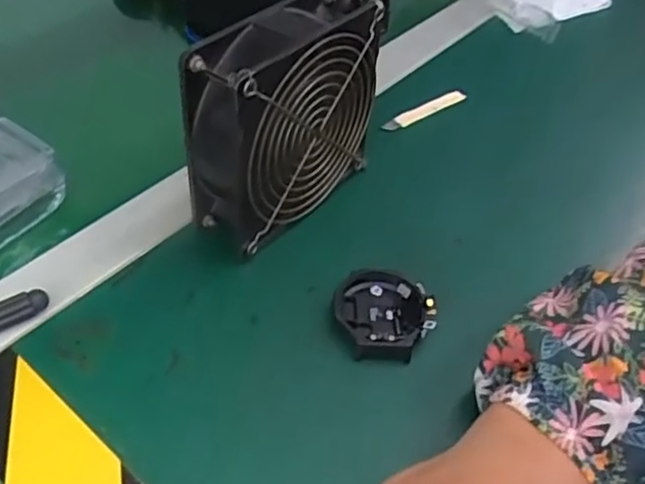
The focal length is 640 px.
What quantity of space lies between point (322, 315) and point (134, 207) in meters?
0.136

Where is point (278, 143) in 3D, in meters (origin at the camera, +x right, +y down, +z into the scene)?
(-0.024, -0.052, 0.336)

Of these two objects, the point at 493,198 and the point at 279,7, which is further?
the point at 493,198

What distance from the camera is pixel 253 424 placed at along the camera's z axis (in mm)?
303

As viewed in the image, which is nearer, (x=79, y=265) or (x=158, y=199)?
(x=79, y=265)

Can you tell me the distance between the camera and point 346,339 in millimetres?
329

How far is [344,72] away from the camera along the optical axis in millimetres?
350

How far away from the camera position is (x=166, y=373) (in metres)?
0.317

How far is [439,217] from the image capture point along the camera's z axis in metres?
0.579

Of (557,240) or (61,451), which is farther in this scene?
(557,240)

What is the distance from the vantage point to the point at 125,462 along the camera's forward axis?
11.03 inches

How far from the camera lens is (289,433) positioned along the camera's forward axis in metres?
0.301

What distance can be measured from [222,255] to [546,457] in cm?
20.0

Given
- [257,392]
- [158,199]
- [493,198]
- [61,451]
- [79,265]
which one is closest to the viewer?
[61,451]

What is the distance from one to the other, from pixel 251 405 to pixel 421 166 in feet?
0.921

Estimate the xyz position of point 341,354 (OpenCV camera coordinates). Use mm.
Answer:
(9, 57, 328)

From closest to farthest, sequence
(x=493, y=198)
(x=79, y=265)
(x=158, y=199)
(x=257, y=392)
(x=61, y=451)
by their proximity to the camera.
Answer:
(x=61, y=451), (x=257, y=392), (x=79, y=265), (x=158, y=199), (x=493, y=198)

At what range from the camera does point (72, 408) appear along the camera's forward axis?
0.972 feet

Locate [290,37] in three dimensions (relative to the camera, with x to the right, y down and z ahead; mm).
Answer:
(-16, -104, 317)

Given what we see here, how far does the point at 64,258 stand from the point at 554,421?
0.856ft

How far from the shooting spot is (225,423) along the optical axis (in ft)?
0.991

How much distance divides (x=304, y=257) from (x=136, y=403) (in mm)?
243

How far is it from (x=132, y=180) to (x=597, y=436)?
0.460 metres
